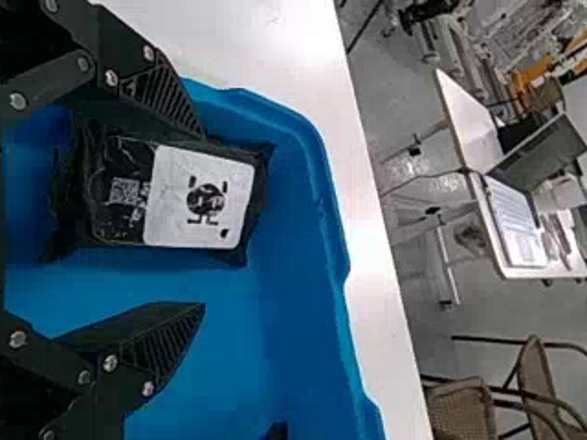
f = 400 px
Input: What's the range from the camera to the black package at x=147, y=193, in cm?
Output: 21.2
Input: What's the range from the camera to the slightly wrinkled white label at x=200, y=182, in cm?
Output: 23.4
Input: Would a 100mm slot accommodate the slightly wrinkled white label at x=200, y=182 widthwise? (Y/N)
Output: Y.
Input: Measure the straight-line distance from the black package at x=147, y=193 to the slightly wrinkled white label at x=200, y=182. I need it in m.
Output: 0.031
